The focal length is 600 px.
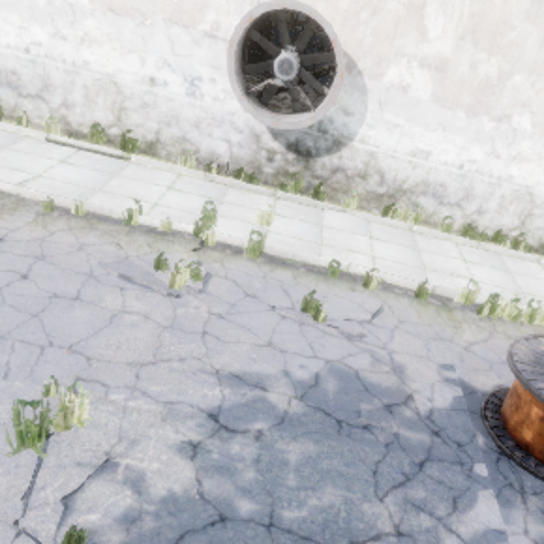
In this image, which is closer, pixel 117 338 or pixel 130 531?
pixel 130 531

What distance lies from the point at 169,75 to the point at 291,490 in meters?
9.91

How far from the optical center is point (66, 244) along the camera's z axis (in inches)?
357

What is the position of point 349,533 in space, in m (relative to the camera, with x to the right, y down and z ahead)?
(0.69, 2.32, 4.96)

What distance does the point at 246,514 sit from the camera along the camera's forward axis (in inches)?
196

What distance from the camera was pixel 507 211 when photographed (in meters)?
13.4

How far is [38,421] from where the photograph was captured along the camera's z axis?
558 cm

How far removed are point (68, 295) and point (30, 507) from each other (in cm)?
352

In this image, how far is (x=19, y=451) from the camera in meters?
5.18

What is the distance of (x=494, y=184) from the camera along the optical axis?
1318 centimetres

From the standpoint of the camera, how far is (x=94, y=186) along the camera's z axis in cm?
1140

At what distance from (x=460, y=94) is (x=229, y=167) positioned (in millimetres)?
5044

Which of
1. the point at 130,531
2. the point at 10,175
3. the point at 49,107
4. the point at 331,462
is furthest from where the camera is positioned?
the point at 49,107

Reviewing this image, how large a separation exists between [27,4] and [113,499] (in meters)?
10.9

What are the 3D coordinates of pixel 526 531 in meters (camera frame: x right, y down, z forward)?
(2.49, 2.55, 5.33)

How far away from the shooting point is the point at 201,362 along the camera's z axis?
6.98 m

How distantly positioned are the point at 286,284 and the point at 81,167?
16.6 ft

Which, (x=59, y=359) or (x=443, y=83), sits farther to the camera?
(x=443, y=83)

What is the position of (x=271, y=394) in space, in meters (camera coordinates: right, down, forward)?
(0.01, 1.41, 6.65)

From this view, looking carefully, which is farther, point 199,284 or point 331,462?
point 199,284

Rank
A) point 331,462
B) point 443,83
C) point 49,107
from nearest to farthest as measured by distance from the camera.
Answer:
1. point 331,462
2. point 443,83
3. point 49,107

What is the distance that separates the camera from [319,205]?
513 inches

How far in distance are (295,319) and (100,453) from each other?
3.68 m
